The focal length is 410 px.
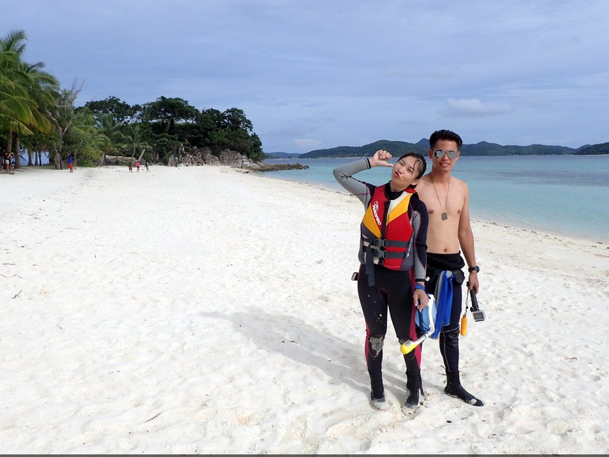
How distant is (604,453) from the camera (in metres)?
2.55

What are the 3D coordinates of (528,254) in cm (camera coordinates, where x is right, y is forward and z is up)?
(536, 958, -63)

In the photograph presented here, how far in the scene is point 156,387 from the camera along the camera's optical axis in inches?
129

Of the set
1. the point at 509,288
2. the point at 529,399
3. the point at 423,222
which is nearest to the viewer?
the point at 423,222

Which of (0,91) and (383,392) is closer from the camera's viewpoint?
(383,392)

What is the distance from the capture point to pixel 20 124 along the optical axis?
80.3 feet

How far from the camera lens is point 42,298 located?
5.00m

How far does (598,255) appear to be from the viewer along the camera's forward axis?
10010 millimetres

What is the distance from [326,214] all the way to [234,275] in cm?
801

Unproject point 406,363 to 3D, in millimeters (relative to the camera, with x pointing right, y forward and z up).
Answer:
(746, 2943, -983)

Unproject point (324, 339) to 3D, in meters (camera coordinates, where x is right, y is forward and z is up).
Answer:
(0.22, 4.31, -1.17)

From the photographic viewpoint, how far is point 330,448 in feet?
8.56

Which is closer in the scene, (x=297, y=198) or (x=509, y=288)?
(x=509, y=288)

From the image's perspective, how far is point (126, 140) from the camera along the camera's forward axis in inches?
2099

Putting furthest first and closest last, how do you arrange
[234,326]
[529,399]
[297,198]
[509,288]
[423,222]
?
1. [297,198]
2. [509,288]
3. [234,326]
4. [529,399]
5. [423,222]

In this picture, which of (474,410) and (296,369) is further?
(296,369)

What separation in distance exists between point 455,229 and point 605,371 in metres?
2.20

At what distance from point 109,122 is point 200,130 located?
19422 mm

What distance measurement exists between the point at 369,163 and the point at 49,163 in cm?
4879

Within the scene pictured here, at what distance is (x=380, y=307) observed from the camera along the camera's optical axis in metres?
2.81

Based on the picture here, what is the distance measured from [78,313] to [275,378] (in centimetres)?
262

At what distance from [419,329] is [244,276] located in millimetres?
3972

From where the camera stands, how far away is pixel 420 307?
8.77 feet
